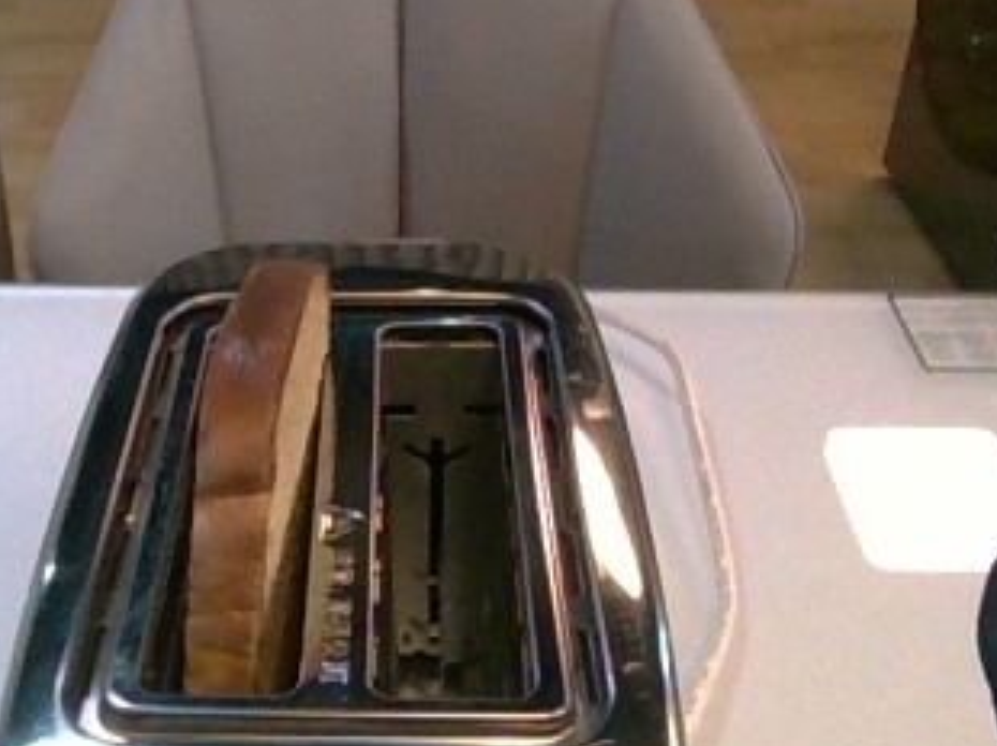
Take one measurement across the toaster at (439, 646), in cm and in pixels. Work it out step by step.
Real size: about 15.1 cm
Endpoints: (20, 646), (667, 646)
Apparent size = 667 - 20 = 647 px
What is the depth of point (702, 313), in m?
0.761
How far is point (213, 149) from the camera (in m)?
0.885
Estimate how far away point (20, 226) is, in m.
0.942
